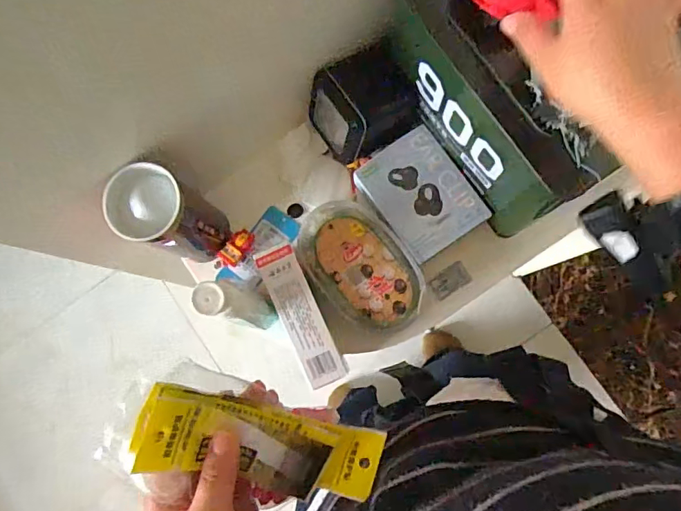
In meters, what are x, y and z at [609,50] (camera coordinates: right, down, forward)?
(0.156, -0.118, 0.305)

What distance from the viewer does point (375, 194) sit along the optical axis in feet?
1.754

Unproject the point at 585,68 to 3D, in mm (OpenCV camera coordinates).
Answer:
(147, -111, 314)

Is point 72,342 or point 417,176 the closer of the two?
point 417,176

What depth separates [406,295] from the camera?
0.513 metres

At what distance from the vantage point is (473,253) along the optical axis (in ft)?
1.792

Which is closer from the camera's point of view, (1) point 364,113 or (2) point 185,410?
(2) point 185,410

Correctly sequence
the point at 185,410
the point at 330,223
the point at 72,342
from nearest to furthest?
the point at 185,410
the point at 330,223
the point at 72,342

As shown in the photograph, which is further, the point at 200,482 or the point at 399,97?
the point at 399,97

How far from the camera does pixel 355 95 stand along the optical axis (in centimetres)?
53.4

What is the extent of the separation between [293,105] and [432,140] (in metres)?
0.157

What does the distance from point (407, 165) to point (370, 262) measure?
0.363 feet

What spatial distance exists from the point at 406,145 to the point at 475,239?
12.4 centimetres

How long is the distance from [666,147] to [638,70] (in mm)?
47

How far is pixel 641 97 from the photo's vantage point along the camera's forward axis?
0.299 meters

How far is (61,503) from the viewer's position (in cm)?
142.7

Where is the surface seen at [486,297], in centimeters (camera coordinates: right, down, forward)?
(38.0, 11.1, 132.2)

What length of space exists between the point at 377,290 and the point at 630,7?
0.995 ft

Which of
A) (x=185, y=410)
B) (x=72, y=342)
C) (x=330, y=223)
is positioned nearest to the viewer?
(x=185, y=410)

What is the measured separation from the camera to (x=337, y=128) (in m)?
0.530

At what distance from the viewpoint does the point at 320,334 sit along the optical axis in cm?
49.2

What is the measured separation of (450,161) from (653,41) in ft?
0.794

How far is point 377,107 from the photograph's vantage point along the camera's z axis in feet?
1.780
